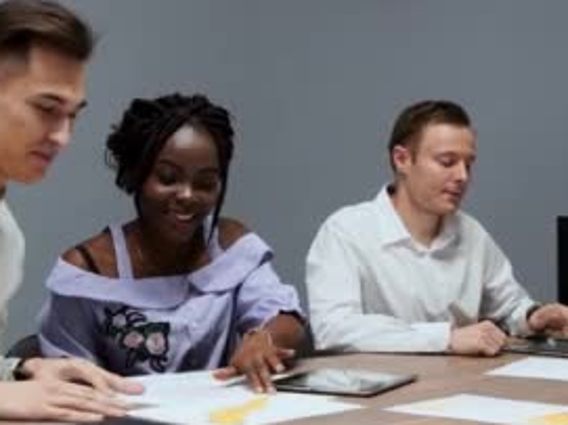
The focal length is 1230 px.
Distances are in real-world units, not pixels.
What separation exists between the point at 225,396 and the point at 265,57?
2.30 m

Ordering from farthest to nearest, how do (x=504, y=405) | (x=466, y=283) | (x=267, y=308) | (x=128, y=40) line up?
1. (x=128, y=40)
2. (x=466, y=283)
3. (x=267, y=308)
4. (x=504, y=405)

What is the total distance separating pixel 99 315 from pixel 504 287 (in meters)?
1.13

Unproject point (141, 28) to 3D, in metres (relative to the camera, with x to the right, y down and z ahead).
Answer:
(-0.42, -0.55, 3.74)

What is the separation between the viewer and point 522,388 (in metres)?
2.01

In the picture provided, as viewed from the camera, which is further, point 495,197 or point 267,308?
point 495,197

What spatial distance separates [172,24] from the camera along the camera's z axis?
3.83m

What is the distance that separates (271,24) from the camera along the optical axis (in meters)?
4.07

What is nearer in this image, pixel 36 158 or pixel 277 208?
pixel 36 158

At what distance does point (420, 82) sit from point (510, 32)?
340 millimetres

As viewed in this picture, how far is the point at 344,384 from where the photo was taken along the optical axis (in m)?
1.99

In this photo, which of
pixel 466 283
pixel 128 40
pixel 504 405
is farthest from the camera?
pixel 128 40

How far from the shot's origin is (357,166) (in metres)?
4.11

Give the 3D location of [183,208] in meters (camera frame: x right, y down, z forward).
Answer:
(-0.20, -0.01, 2.48)

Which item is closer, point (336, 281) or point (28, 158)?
point (28, 158)

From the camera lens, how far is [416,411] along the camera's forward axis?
1791 mm

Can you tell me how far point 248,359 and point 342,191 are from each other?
208 centimetres

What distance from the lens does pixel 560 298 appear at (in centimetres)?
316

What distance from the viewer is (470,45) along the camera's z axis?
3.97m

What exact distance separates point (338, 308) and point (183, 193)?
49 cm

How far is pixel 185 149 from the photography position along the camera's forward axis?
8.16 ft

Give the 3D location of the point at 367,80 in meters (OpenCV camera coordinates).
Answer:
(0.28, -0.44, 4.09)

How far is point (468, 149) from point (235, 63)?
1.25 metres
